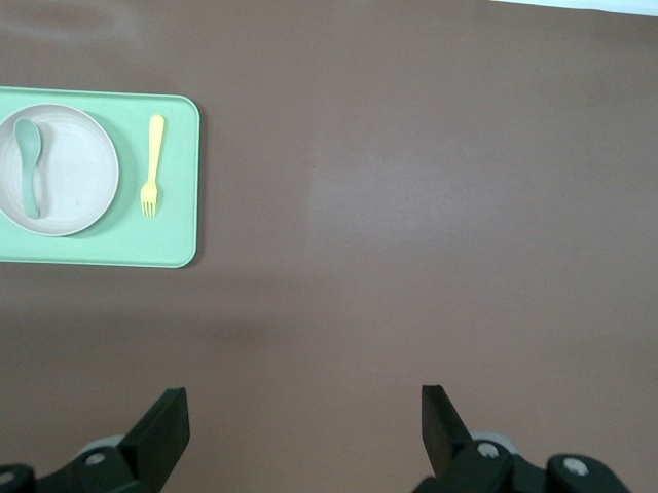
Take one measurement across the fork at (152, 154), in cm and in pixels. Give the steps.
True span ≈ 15.6 cm
Opposite edges: (146, 216), (156, 114)
Apparent span = √((156 − 146)² + (216 − 114)²) = 102 px
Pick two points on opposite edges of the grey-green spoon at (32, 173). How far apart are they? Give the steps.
True span ≈ 14.5 cm
Opposite edges: (26, 119), (37, 217)
Apparent span = √((37 − 26)² + (217 − 119)²) = 99 px
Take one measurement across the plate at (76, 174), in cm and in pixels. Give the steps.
True span ≈ 19.6 cm
Opposite edges: (59, 105), (59, 235)
Apparent span = 235 − 105 = 130 px
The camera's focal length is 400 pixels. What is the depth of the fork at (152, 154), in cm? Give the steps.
Distance from the camera = focal length × true span / apparent span = 400 × 15.6 / 102 = 61.2 cm
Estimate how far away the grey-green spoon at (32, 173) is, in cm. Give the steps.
Distance from the camera = focal length × true span / apparent span = 400 × 14.5 / 99 = 58.6 cm
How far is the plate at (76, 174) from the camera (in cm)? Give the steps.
Distance from the camera = focal length × true span / apparent span = 400 × 19.6 / 130 = 60.3 cm
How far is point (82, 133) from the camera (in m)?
0.605
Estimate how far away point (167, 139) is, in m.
0.612
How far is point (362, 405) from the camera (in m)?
0.640
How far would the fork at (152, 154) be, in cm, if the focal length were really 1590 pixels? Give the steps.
Distance from the camera = focal length × true span / apparent span = 1590 × 15.6 / 102 = 243.2 cm
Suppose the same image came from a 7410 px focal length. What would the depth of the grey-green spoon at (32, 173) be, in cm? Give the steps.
Distance from the camera = focal length × true span / apparent span = 7410 × 14.5 / 99 = 1085.3 cm
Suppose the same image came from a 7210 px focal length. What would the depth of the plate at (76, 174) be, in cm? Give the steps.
Distance from the camera = focal length × true span / apparent span = 7210 × 19.6 / 130 = 1087.0 cm
